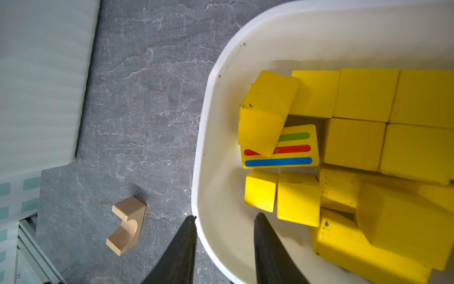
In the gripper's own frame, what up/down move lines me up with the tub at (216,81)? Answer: Move the gripper 7.1 cm up.
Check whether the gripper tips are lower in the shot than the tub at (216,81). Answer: Yes.
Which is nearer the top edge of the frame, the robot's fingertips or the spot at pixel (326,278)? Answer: The robot's fingertips are closer to the top edge than the spot at pixel (326,278).
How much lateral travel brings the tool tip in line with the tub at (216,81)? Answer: Roughly 0.6 cm left for the tub at (216,81).
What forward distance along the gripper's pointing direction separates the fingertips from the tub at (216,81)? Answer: Approx. 5.5 cm.
